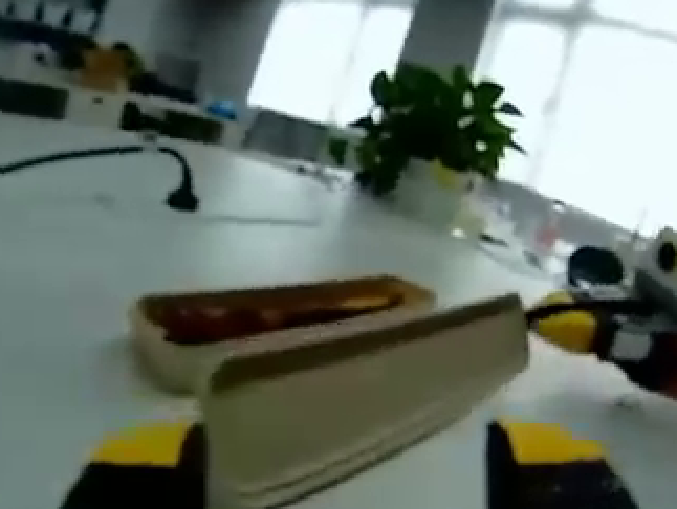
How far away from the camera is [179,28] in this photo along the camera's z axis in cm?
435.6

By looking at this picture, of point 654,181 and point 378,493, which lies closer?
point 378,493

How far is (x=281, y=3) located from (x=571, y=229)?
3454mm

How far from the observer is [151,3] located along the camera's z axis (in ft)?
13.17

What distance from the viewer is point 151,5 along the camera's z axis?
13.231 ft

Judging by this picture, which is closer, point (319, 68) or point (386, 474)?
point (386, 474)

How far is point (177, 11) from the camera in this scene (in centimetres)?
426.9

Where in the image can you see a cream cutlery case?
(191,340)

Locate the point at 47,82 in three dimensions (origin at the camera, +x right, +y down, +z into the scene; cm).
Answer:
(-181.7, -103.6, 213.2)

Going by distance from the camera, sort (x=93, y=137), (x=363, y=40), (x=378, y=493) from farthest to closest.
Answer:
(x=363, y=40)
(x=93, y=137)
(x=378, y=493)

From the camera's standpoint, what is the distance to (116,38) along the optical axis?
12.724 feet

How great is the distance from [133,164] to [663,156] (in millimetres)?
2452

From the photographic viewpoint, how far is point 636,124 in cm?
195.6

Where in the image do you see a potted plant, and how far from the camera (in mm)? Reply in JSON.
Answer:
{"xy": [432, 130], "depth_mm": 946}

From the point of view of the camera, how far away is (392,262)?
0.51 m

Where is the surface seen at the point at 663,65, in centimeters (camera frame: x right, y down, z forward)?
(184.1, -104.9, 181.4)

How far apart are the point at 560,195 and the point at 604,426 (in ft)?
7.69

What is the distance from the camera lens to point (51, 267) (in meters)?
0.24

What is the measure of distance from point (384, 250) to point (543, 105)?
7.500ft
